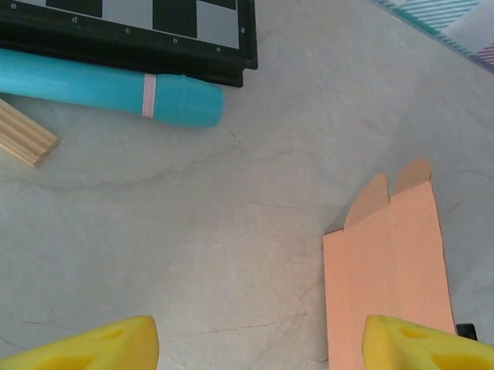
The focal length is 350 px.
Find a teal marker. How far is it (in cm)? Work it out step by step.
Location: (99, 91)
Opposite edges: (96, 106), (102, 67)
Size in pixels = √((102 − 96)² + (106 − 67)²) = 39 px
Physical size ≈ 3.2 cm
Depth = focal length × physical size ÷ size in pixels = 350 × 3.2 ÷ 39 = 28.7 cm
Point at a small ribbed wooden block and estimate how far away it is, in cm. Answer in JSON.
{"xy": [14, 129], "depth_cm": 26.5}
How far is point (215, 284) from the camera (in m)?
0.327
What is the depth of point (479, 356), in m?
0.069
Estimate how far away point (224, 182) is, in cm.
34.7
